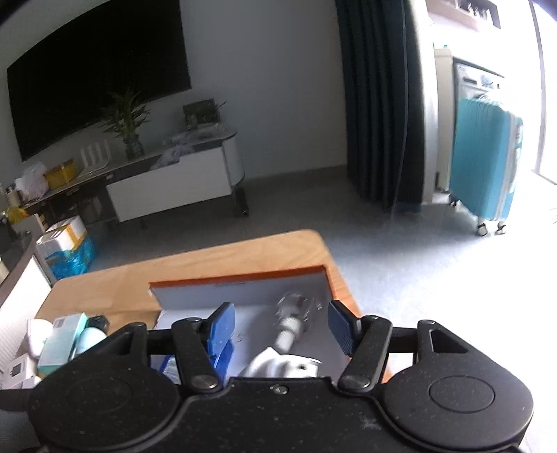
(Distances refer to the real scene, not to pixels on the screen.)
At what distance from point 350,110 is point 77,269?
5.558 feet

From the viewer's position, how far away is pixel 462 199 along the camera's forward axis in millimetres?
1089

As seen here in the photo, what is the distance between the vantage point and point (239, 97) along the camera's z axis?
130.3 centimetres

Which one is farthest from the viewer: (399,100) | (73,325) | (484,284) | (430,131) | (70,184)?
(70,184)

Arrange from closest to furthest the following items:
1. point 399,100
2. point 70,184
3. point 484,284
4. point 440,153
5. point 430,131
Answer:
point 484,284
point 399,100
point 430,131
point 70,184
point 440,153

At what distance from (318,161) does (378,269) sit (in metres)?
0.940

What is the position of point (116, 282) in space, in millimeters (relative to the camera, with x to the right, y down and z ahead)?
(-296, 64, 399)

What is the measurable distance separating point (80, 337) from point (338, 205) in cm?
127.9

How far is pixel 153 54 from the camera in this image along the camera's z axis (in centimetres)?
101.2

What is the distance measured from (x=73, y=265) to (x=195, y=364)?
139.4 cm

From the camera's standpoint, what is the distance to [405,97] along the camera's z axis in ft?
2.747

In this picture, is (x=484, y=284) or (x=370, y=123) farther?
(x=370, y=123)

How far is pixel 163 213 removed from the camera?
1.526 metres

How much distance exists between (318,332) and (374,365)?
0.208m

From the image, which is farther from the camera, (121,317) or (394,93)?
(394,93)

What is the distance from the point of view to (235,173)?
1239 mm

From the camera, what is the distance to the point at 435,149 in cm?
105.6

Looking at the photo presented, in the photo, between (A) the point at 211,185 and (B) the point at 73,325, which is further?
(A) the point at 211,185

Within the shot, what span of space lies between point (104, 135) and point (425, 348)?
68.30 inches

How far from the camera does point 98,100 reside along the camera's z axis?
105.5 cm

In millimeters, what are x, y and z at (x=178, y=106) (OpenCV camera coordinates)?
(-587, -800, 1263)

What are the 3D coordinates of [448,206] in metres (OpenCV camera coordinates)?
(0.935, -0.222, 1.226)

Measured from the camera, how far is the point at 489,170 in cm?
82.7
